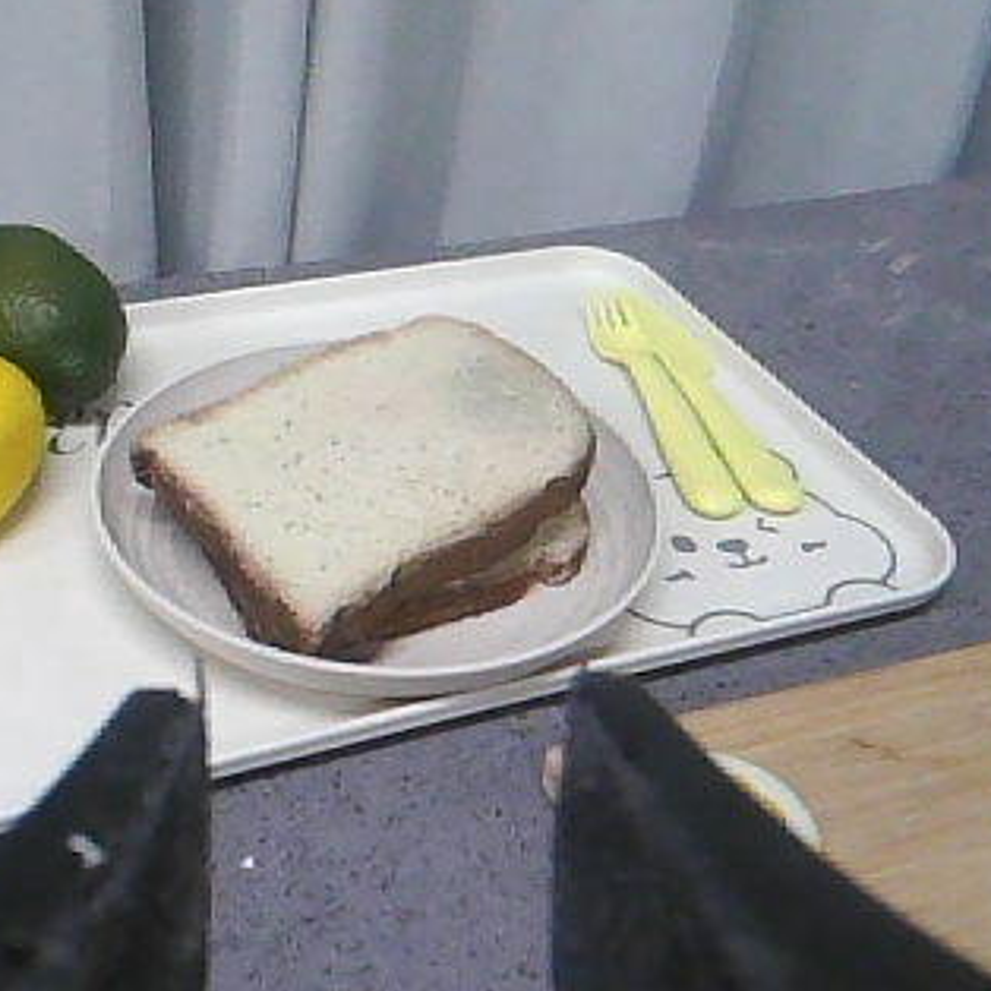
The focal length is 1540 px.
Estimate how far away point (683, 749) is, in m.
0.102
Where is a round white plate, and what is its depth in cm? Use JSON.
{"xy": [519, 639], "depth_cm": 50.9}
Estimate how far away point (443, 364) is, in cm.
54.4
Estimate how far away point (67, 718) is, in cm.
47.0
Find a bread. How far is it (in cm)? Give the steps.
Position in the image: (364, 497)
Edges: (209, 561), (578, 405)
Span in pixels = √((578 − 209)² + (561 − 405)²) = 401 px
Real span ≈ 13.7 cm
Distance from the camera = focal length × real span / span in pixels = 1540 × 13.7 / 401 = 52.6 cm
